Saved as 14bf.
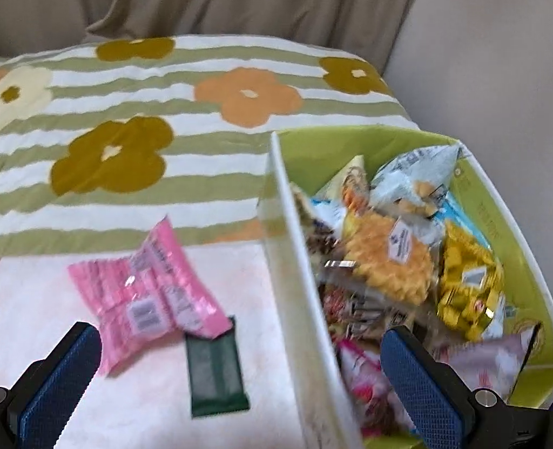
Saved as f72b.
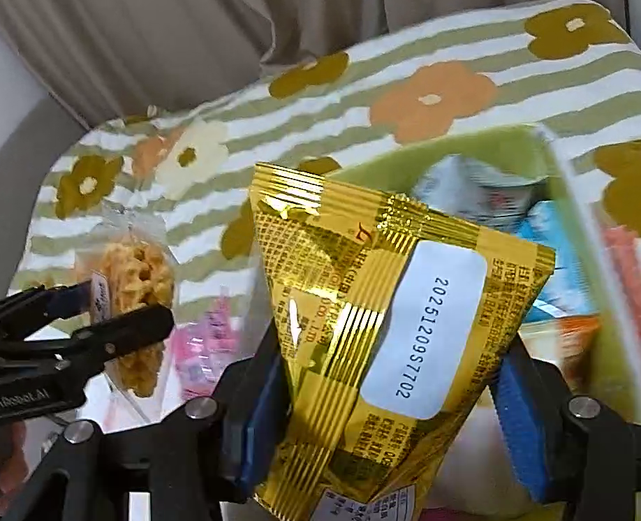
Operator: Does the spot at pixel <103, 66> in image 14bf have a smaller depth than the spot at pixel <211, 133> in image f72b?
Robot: Yes.
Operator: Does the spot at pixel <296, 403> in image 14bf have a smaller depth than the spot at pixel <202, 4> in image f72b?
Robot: Yes.
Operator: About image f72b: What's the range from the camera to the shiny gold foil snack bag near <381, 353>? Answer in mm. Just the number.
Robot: 93
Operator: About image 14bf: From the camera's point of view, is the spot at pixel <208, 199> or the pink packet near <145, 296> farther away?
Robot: spot at pixel <208, 199>
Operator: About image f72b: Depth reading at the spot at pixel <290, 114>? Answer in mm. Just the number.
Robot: 994
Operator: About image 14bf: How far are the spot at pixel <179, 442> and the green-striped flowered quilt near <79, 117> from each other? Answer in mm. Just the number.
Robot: 771
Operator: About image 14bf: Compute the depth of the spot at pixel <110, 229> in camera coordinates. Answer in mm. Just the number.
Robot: 528
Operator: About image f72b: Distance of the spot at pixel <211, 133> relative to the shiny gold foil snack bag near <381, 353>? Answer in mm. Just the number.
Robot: 1123
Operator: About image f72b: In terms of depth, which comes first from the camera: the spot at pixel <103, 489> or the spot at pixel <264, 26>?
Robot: spot at pixel <103, 489>
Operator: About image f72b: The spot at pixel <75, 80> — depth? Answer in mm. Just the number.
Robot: 1341
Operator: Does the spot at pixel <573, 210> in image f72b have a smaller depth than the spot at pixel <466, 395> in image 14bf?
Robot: No.
